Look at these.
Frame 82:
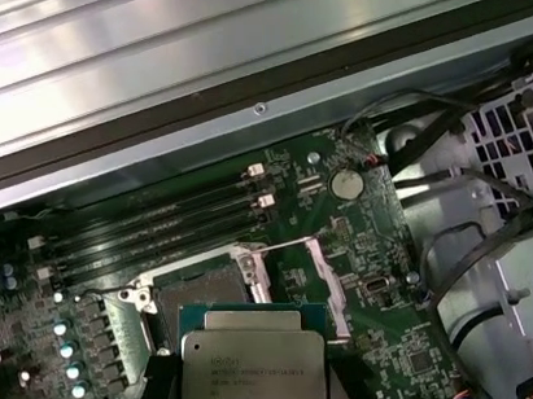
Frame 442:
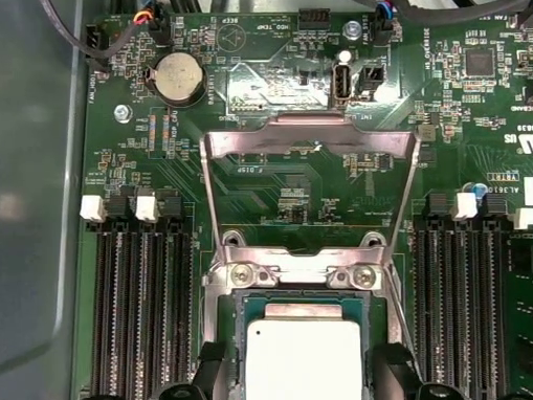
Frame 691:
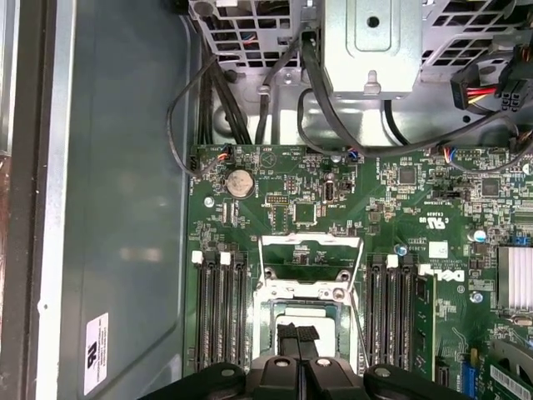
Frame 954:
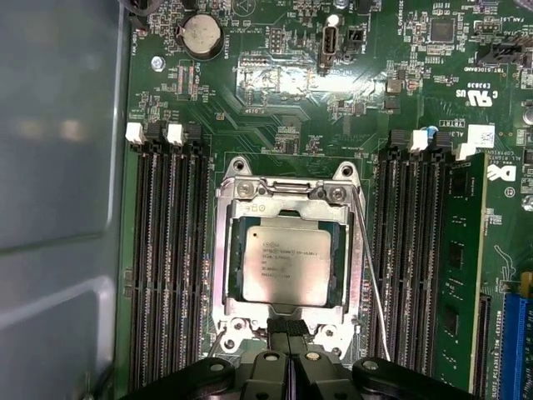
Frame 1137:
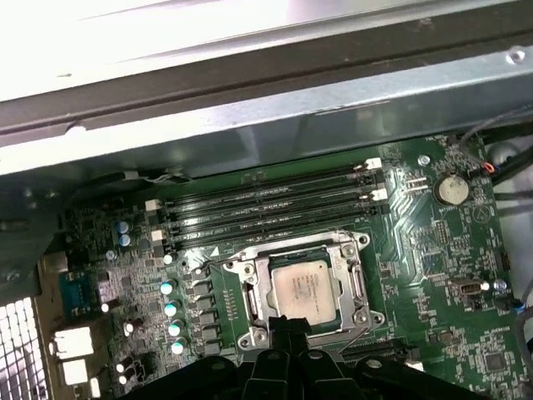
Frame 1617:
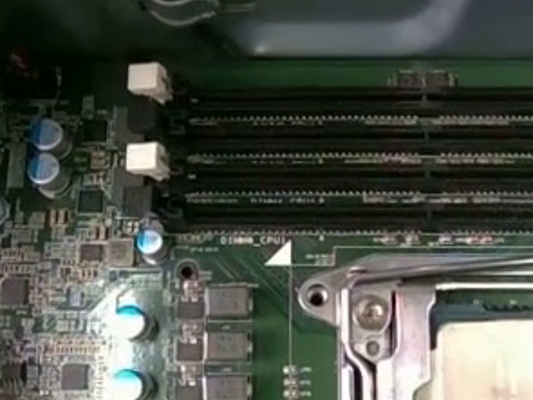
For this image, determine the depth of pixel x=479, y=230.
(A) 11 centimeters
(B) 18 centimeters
B
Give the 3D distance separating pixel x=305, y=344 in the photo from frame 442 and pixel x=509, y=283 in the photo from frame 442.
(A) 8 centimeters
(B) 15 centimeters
A
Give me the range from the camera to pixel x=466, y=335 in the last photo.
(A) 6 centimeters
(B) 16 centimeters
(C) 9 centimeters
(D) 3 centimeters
B
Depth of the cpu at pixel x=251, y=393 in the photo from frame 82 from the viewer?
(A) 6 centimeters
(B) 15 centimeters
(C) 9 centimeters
B
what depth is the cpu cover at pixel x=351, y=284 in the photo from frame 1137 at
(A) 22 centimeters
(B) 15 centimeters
A
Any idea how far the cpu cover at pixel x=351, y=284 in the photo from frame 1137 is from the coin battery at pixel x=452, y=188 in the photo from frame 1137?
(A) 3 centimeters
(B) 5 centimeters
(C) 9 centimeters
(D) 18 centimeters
C
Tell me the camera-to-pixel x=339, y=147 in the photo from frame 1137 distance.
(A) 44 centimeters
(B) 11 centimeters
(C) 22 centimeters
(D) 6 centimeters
C
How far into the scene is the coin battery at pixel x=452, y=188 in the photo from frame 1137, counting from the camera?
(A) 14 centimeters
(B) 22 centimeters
B
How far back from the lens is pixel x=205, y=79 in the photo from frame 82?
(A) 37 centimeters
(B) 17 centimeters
A
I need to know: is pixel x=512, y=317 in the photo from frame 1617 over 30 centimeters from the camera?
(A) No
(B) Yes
A
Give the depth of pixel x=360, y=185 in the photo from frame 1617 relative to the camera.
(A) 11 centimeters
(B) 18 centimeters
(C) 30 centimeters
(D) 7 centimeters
B
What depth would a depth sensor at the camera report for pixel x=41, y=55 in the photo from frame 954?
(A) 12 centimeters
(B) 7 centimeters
A
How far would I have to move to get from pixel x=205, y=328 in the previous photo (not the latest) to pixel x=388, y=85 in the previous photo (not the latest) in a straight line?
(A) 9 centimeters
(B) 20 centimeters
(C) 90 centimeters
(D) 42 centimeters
B
